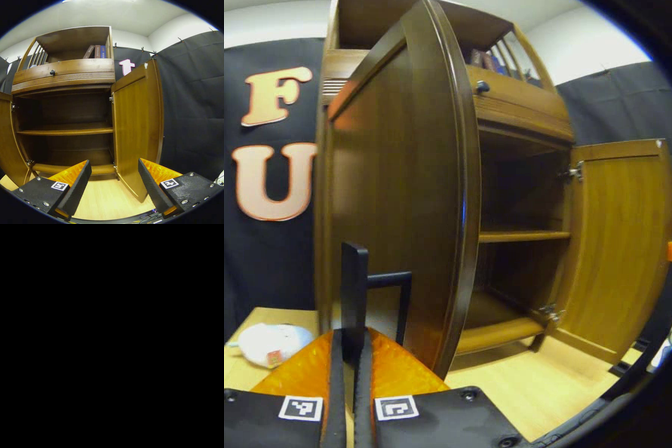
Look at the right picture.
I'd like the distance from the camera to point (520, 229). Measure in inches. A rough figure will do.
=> 24
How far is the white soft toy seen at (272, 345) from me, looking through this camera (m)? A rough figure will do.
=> 0.36
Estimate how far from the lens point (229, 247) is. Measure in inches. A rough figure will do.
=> 24
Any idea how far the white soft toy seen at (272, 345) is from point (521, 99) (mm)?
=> 823
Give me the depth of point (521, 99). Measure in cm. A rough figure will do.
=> 46
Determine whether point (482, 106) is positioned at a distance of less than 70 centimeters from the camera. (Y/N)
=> Y.
